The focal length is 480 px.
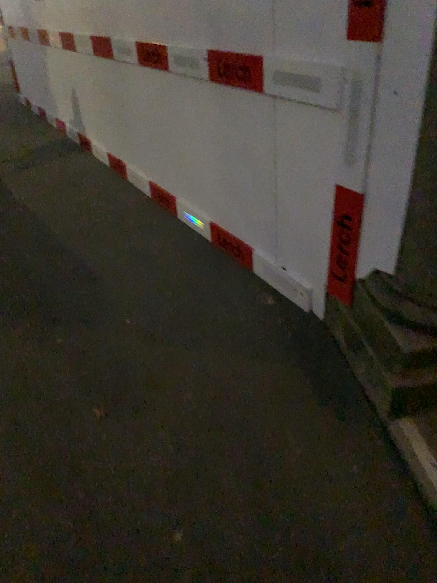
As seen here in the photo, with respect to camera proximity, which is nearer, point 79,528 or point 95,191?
point 79,528

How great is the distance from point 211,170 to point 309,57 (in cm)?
114

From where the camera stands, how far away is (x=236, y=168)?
2594mm

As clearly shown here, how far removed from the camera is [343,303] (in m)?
2.05

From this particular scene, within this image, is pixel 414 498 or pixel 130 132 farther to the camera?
pixel 130 132

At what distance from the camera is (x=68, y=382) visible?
209 centimetres

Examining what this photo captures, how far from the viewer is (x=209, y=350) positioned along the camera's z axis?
7.21ft

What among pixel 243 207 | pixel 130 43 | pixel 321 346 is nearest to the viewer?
pixel 321 346

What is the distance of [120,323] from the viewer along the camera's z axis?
242cm

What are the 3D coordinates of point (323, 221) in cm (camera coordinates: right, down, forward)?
(45, -28, 207)

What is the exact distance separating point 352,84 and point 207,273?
1.38 metres

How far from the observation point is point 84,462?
172cm

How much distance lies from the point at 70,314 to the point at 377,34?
1866mm

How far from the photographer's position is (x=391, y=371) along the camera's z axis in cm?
173

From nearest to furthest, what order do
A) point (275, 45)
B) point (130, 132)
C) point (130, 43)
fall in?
point (275, 45) → point (130, 43) → point (130, 132)

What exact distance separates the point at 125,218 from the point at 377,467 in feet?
8.28

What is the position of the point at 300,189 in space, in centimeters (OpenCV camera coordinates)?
(37, -43, 213)

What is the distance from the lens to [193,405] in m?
1.93

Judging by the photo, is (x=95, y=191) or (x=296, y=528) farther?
(x=95, y=191)

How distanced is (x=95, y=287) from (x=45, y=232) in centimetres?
95

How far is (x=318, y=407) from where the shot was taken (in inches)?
73.3

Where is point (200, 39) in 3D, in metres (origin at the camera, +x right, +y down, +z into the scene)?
(-0.09, -1.26, 2.47)

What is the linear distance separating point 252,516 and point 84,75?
423cm
